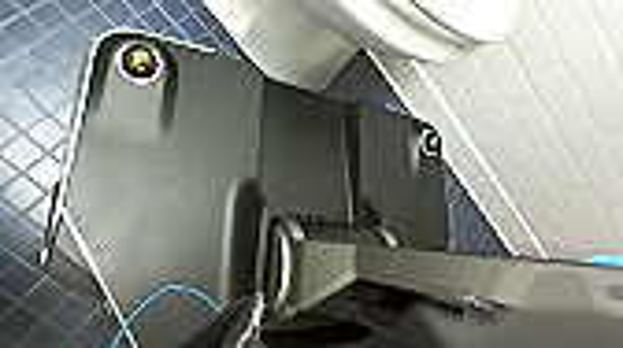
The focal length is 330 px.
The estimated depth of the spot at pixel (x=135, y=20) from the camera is 71.5 centimetres.
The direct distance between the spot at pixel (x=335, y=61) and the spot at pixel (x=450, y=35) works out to 35.1 centimetres.
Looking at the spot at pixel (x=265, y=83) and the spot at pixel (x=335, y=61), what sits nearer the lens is the spot at pixel (x=265, y=83).
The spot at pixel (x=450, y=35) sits 50.2 centimetres from the camera.
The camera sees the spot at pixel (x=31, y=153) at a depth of 61.2 centimetres.
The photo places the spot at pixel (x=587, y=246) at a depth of 114.5 centimetres.
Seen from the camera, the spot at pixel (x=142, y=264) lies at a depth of 39.3 centimetres.
